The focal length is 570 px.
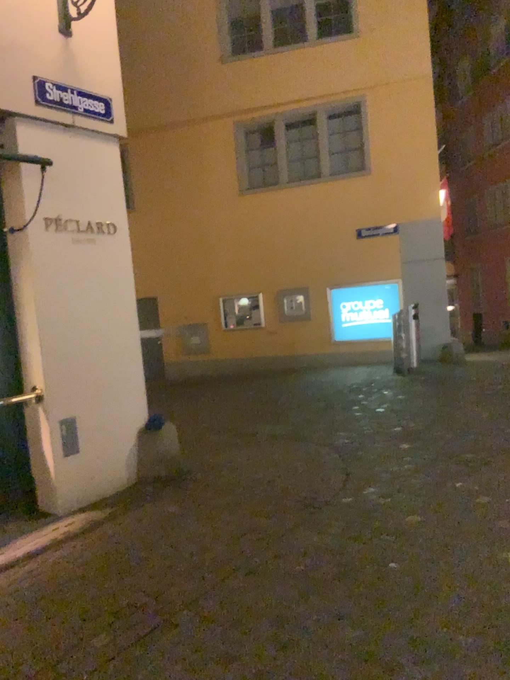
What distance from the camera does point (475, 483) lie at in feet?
13.7

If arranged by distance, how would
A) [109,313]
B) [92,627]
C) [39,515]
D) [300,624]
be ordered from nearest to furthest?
1. [300,624]
2. [92,627]
3. [39,515]
4. [109,313]

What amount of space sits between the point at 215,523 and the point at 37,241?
8.20ft

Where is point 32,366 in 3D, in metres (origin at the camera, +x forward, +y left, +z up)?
(4.39, 1.71, -0.26)

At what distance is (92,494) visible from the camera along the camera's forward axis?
4648mm

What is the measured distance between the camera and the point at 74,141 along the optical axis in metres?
4.64

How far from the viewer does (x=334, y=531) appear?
11.9 feet

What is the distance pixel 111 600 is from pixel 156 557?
0.48 m

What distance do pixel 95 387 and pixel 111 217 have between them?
1458 mm

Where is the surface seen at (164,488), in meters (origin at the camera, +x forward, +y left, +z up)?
(4.73, 0.74, -1.30)

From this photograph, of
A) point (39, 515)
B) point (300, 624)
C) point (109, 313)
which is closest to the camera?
point (300, 624)

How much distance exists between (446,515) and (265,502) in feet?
4.30

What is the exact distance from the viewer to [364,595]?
282 cm

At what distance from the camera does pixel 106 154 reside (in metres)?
4.91

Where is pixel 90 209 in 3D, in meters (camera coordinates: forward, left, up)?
(4.75, 1.36, 1.02)

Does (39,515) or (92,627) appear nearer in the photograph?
(92,627)

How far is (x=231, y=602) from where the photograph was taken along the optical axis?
9.51 feet

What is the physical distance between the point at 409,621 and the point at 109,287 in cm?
346

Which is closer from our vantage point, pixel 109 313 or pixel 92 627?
pixel 92 627

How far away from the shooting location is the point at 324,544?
3.45m

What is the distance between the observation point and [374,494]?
4191 millimetres

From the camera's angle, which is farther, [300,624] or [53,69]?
[53,69]

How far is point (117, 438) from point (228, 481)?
1022mm
